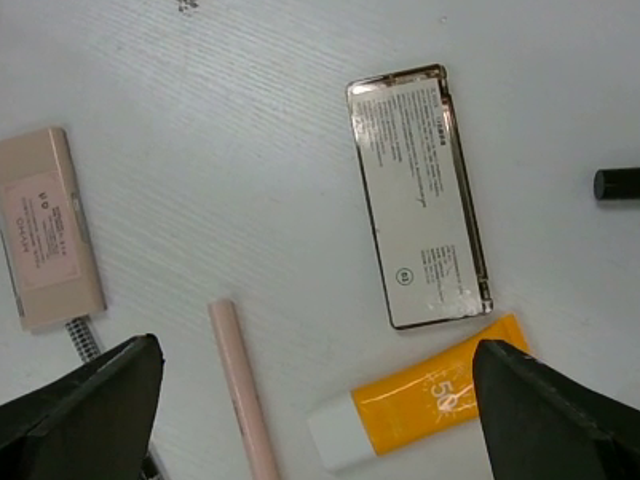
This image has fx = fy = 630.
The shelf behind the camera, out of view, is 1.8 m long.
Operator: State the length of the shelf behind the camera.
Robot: The shelf is 1.8 m long.
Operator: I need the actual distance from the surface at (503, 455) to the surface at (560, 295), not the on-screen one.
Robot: 21.2cm
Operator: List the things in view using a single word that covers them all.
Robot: Cosmetics
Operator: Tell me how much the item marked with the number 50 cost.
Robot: I can't tell what it cost from the photo.
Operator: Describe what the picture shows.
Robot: Two dark gripper fingers reach over a pale surface holding an orange tube with a white cap, a pink stick, a flat pinkish case, a flat rectangular case with a white label, a patterned stick and a black cylinder.
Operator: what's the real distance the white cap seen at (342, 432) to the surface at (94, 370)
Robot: 20.9cm
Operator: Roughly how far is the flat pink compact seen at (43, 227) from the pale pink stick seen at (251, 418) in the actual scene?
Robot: 15.0cm
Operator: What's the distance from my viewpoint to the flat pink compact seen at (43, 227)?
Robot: 33.3cm
